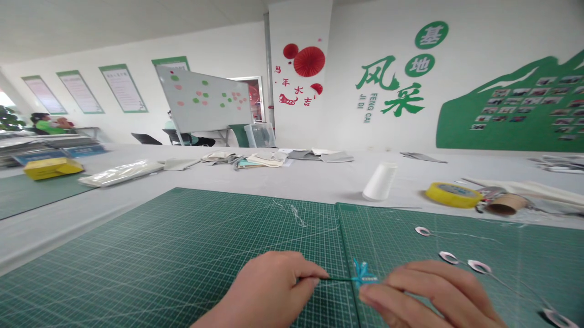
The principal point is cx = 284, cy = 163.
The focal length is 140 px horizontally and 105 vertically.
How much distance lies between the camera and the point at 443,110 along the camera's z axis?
246.1 centimetres

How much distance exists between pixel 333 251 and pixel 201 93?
2.706 meters

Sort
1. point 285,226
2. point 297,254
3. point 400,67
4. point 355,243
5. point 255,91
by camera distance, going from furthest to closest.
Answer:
1. point 255,91
2. point 400,67
3. point 285,226
4. point 355,243
5. point 297,254

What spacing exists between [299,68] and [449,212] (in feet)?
8.933

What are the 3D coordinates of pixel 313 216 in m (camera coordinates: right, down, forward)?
(0.081, 0.195, 0.392)

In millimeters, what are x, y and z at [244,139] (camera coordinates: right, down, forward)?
(-744, -571, 2612)

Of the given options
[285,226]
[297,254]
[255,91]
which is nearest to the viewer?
[297,254]

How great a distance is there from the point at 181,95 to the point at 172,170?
1813mm

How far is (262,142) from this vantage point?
112.83 inches

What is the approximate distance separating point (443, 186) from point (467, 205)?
0.089 meters

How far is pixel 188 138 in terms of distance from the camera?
3.111 metres

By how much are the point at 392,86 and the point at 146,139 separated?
418.7cm

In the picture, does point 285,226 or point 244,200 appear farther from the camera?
point 244,200

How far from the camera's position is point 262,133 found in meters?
2.748

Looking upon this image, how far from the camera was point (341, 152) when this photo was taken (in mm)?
950

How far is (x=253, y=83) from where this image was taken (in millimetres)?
2819

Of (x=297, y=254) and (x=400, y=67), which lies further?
(x=400, y=67)

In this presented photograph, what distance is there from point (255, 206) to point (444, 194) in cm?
61.4

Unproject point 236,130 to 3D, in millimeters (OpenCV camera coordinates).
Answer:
(-849, -778, 2529)

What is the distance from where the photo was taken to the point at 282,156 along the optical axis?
2.825 ft

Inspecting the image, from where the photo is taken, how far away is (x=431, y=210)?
424 millimetres

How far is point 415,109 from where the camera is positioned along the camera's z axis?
2539 mm

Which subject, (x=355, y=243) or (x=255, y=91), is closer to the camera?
(x=355, y=243)
